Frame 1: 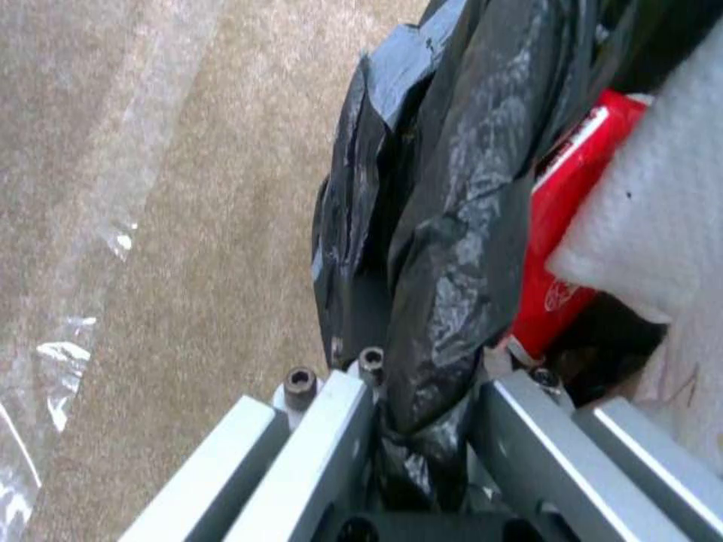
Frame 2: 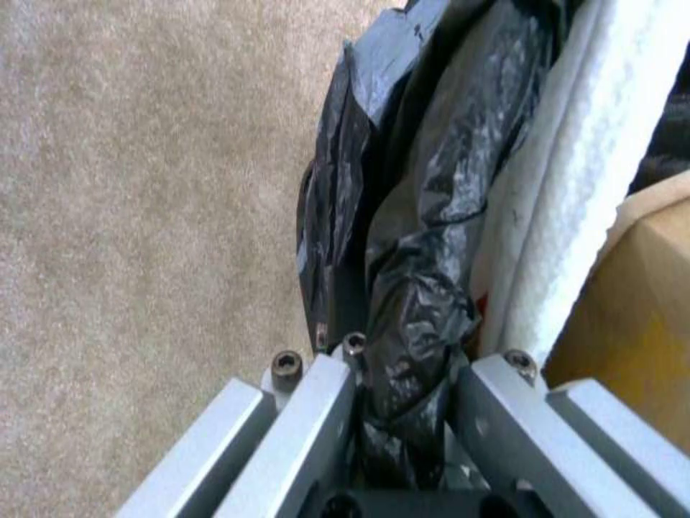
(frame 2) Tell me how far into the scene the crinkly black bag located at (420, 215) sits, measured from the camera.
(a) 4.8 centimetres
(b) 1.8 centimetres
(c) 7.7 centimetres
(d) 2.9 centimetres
c
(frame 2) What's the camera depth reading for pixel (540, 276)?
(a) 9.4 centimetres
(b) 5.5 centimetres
a
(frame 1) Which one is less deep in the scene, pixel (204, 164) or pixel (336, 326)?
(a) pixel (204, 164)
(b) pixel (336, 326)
b
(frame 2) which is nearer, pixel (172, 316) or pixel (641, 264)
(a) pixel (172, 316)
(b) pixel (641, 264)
b
